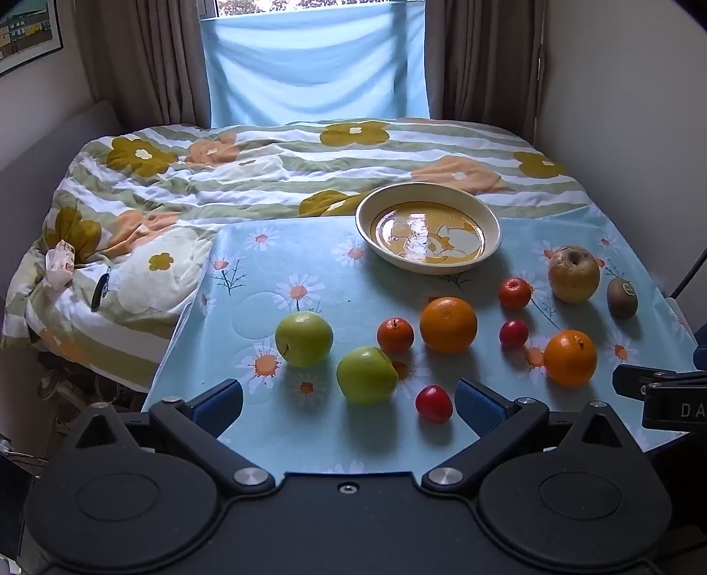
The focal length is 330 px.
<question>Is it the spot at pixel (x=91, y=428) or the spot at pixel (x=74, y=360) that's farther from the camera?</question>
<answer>the spot at pixel (x=74, y=360)</answer>
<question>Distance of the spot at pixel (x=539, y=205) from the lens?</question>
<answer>about 79.8 cm</answer>
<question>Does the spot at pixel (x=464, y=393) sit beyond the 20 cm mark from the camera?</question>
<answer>no</answer>
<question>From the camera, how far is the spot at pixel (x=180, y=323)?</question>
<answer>about 32.5 cm</answer>
